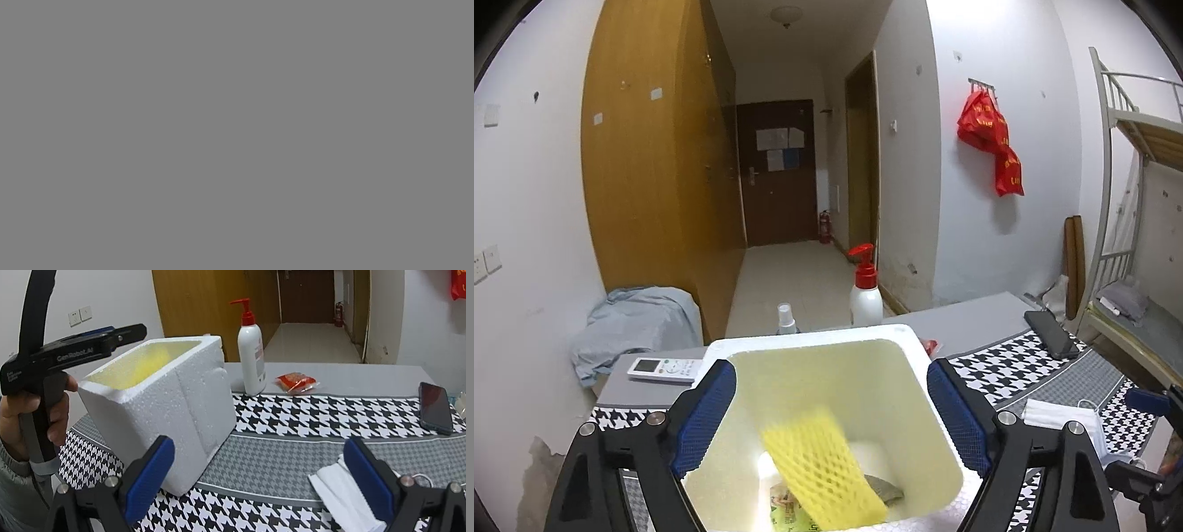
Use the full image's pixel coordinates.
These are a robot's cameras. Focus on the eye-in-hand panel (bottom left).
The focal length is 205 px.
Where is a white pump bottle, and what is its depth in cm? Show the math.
Pixel: (251, 359)
Edge pixels: (243, 298), (258, 394)
Apparent size = √((258 - 243)² + (394 - 298)²) = 97 px
True size ≈ 20.2 cm
Depth = focal length · true size / apparent size = 205 · 20.2 / 97 = 42.7 cm
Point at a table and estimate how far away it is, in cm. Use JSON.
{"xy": [291, 452], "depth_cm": 29.3}
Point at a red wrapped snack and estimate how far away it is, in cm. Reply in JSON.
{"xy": [295, 382], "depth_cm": 42.5}
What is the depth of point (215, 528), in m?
0.193
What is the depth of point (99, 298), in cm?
96.1
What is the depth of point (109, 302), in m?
1.048
